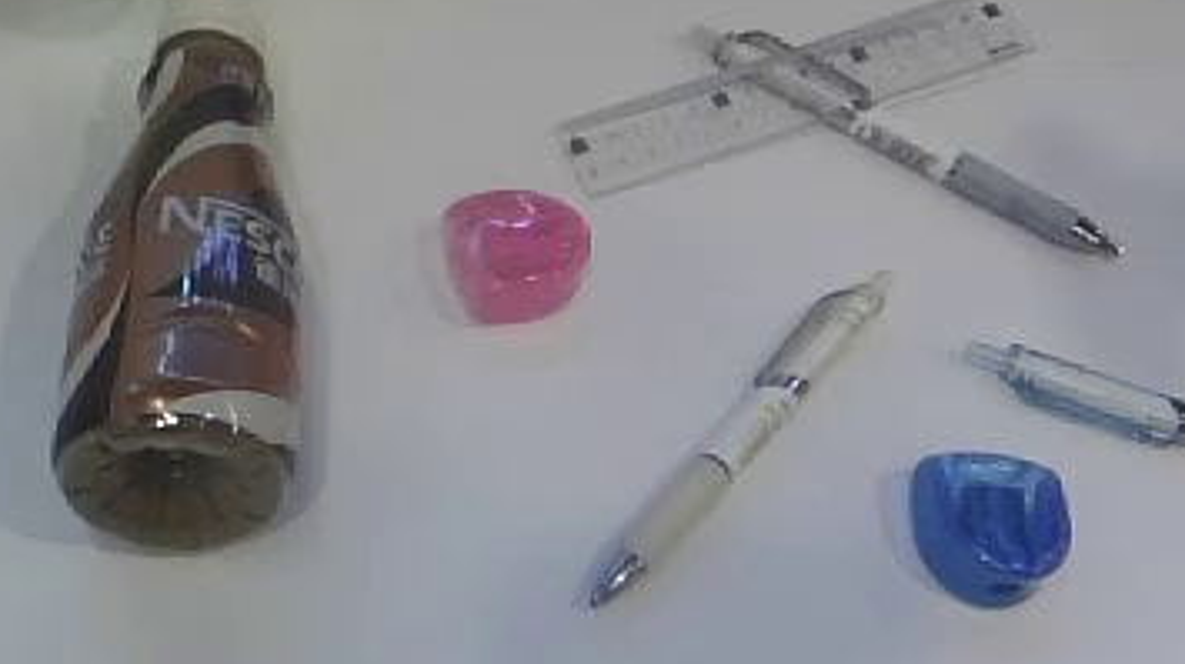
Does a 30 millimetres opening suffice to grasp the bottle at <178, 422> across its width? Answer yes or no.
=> no
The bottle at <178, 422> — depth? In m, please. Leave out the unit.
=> 0.371
